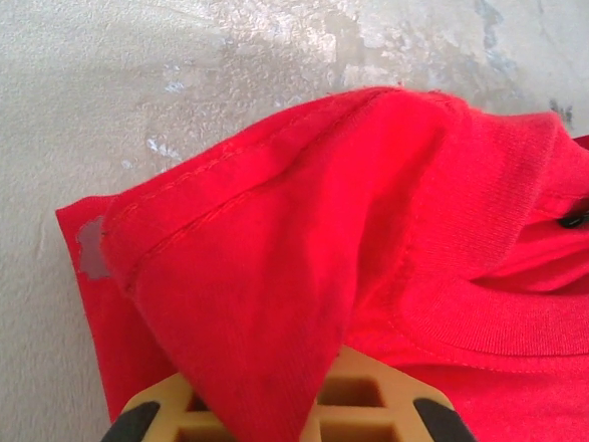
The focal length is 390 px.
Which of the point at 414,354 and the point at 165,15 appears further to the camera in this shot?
the point at 165,15

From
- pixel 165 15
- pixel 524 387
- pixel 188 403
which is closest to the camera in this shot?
pixel 188 403

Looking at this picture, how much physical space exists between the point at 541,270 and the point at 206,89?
13.4cm

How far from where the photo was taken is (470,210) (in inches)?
3.57

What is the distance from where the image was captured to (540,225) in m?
0.134

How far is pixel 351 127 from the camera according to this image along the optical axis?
7.6 centimetres

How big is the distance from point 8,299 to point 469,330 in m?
0.126

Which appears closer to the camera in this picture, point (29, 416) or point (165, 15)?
point (29, 416)

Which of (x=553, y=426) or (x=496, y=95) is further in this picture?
(x=496, y=95)

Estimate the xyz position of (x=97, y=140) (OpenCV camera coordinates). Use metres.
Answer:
(-0.063, -0.026, 0.121)

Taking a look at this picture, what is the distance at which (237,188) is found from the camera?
0.223ft

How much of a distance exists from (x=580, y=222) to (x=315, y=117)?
114 millimetres

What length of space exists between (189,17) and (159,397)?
0.451 feet

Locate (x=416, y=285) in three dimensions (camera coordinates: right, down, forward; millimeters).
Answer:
(30, 16, 96)

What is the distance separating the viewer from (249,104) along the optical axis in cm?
15.3

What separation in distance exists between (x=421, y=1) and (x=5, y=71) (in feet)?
0.717

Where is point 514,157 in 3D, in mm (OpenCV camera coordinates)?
(51, -15, 91)

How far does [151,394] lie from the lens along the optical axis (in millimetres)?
66

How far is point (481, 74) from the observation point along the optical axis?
24.6 cm

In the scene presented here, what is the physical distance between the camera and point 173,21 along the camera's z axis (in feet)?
0.471

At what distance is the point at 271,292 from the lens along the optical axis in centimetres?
6.3

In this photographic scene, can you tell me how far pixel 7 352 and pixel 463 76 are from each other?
0.829ft

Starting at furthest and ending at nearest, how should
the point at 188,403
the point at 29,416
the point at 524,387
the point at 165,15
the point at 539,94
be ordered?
the point at 539,94 → the point at 165,15 → the point at 524,387 → the point at 29,416 → the point at 188,403
